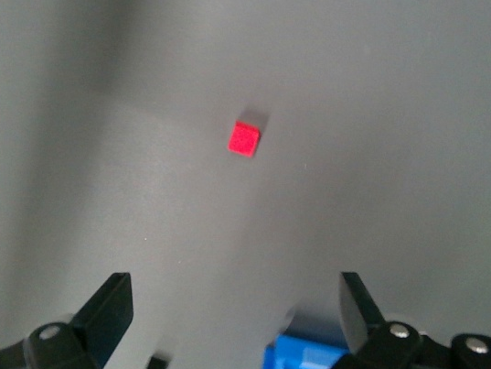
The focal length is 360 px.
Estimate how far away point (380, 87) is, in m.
0.50
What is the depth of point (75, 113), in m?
0.52
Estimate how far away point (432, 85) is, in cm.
50.2
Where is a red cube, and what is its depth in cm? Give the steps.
Position in the image: (244, 138)
Edge pixels: (239, 154), (249, 124)
Span in the image = sqrt((249 - 239)^2 + (154 - 124)^2) = 32 px
Physical span: about 4.5 cm
Depth = focal length * physical span / span in the image = 360 * 4.5 / 32 = 50.6 cm
